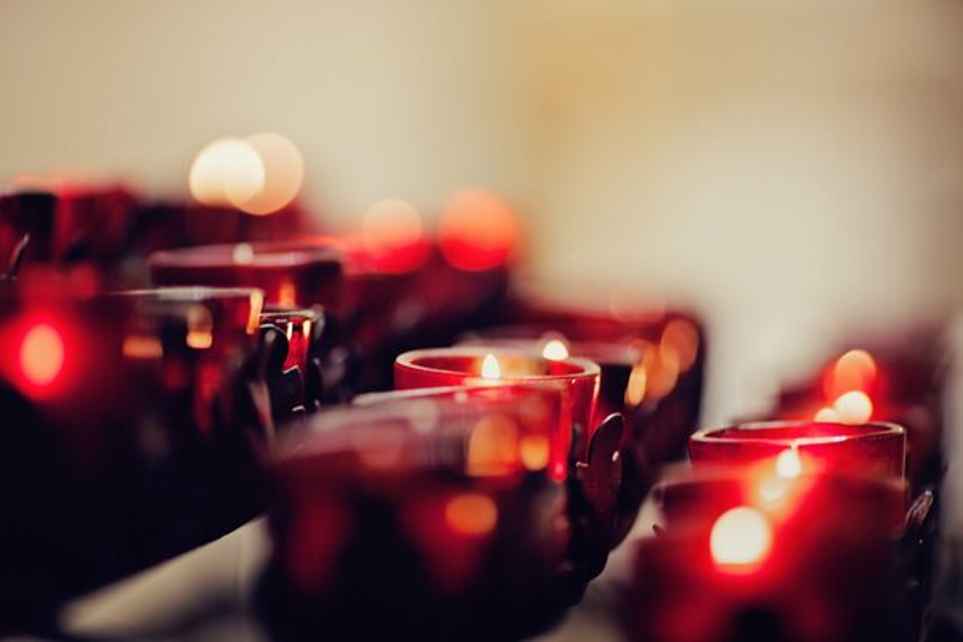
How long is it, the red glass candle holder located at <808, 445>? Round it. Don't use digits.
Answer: six centimetres
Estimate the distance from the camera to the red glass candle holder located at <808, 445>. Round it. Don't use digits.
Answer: fifty-four centimetres
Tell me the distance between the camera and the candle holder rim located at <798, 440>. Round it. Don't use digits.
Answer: fifty-four centimetres
